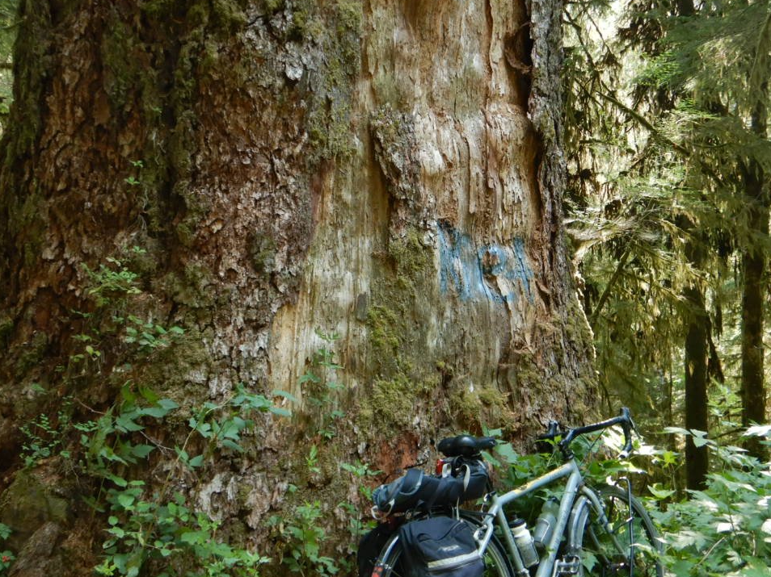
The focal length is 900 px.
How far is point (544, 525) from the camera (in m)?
3.570
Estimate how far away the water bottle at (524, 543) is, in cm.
349.3
